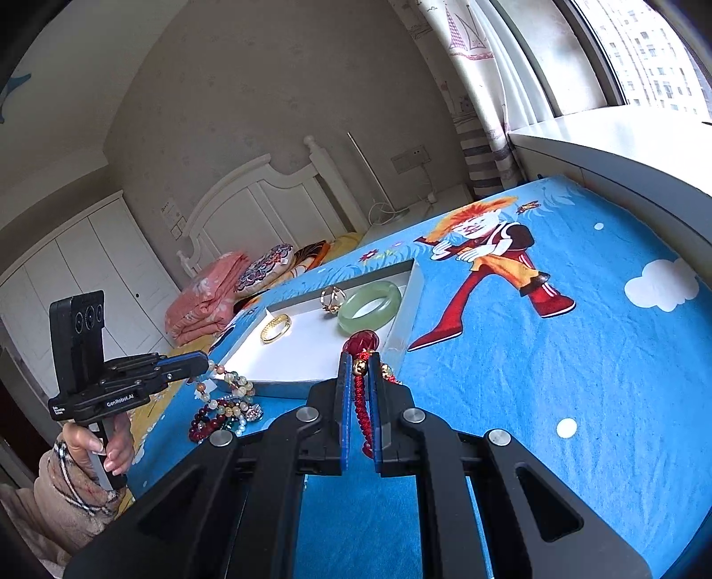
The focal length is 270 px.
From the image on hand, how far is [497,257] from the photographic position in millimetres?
276

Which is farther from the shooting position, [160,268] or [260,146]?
[160,268]

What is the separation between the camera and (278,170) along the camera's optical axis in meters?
1.355

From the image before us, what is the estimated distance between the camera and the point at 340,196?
52.07 inches

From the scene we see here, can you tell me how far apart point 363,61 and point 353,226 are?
2.835 ft

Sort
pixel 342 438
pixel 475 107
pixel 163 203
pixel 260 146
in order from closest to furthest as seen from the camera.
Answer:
pixel 342 438 → pixel 475 107 → pixel 260 146 → pixel 163 203

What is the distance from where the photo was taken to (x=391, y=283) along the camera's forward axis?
1.025 ft

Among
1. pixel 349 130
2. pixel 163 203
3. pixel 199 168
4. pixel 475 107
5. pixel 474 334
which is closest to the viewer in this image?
pixel 474 334

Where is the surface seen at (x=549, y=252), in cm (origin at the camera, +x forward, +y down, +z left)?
(23.0, -4.3, -19.6)

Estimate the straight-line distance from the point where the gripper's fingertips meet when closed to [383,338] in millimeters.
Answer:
142

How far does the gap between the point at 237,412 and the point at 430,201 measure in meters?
1.072

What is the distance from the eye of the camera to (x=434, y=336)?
23.5cm

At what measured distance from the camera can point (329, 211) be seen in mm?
1396

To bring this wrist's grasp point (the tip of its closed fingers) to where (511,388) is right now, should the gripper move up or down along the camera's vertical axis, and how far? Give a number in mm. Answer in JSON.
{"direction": "down", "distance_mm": 24}

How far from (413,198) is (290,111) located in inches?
30.75

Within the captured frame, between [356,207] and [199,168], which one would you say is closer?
[356,207]

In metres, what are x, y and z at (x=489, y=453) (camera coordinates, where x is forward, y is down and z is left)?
(0.059, 0.043, -0.035)

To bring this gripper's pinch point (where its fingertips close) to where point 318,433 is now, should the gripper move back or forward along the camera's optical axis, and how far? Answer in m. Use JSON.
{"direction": "back", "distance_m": 0.055}

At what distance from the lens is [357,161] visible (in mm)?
1230

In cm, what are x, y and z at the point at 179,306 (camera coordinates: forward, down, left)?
(148.5, 7.8, 114.3)

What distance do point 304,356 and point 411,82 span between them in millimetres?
1236

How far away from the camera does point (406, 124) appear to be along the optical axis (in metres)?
1.070

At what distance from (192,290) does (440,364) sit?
158.2 cm

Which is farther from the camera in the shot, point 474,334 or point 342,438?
point 474,334

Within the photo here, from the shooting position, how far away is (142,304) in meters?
1.856

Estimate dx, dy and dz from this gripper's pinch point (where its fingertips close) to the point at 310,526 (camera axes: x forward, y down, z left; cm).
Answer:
(0.4, 12.0, 3.3)

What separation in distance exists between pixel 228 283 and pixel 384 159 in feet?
3.597
